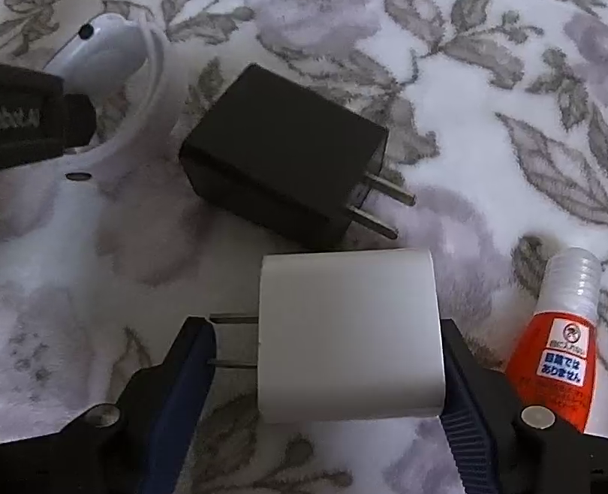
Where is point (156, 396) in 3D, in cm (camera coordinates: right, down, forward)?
(-2.9, 3.0, 8.5)

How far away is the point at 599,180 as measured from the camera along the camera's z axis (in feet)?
0.474

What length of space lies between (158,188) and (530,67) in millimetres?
158

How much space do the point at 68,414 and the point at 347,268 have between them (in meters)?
0.101

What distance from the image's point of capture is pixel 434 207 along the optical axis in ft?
0.481

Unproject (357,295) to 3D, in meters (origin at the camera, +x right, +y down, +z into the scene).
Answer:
(0.013, 0.012, 0.111)

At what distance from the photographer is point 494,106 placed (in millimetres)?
160

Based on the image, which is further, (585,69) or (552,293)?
(585,69)

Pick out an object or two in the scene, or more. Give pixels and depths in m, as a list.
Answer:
- white charger (347, 338): 0.107 m

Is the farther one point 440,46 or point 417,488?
point 440,46

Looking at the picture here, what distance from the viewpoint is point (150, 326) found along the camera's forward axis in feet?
0.457

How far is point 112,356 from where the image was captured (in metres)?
0.136

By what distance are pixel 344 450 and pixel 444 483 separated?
30 millimetres

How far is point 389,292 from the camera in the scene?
110 mm

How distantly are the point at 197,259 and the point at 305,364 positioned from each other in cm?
5.8

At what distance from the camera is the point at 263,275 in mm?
117

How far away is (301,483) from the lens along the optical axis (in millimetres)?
118

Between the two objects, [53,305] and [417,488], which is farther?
[53,305]
